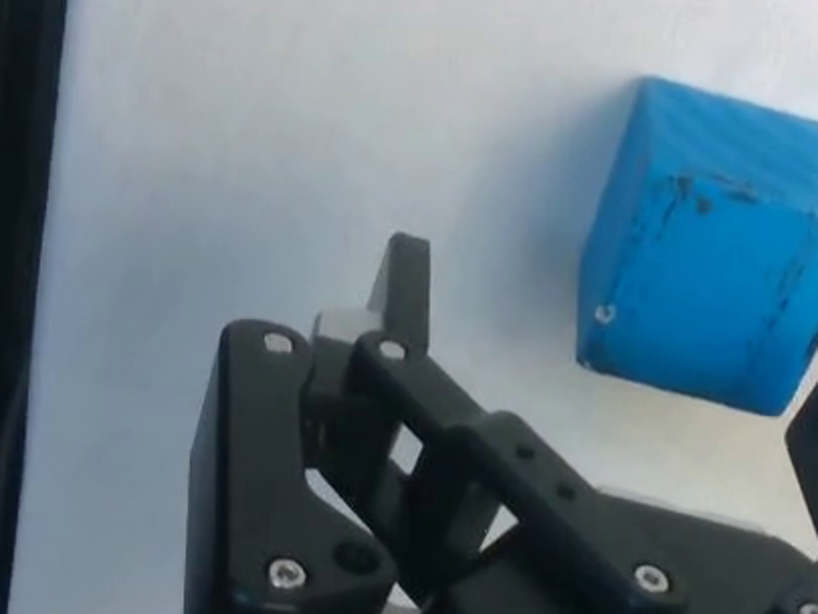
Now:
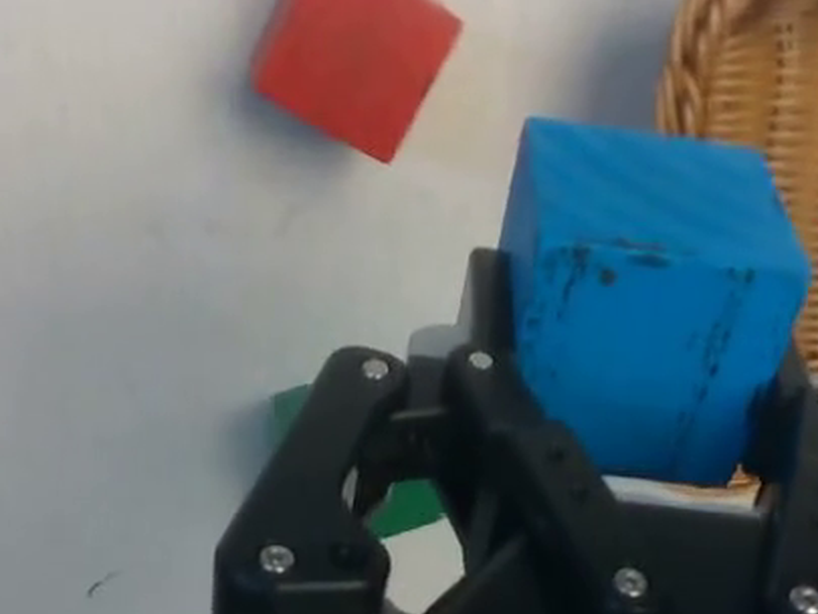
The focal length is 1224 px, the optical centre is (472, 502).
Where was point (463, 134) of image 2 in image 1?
out of view
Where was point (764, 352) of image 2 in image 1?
moved
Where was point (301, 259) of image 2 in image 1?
out of view
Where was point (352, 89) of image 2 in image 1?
out of view
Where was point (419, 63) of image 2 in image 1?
out of view
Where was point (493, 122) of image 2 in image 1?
out of view
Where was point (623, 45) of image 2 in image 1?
out of view
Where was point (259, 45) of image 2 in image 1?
out of view
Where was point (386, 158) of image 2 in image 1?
out of view
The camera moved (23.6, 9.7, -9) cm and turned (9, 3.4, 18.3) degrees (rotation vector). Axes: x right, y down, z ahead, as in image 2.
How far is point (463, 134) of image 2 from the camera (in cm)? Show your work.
Match in image 1: out of view, so can't triangulate
Depth by eye ≈ 44.3 cm
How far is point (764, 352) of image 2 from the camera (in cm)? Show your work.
Match in image 1: it moved, so can't triangulate
Depth by eye ≈ 19.4 cm
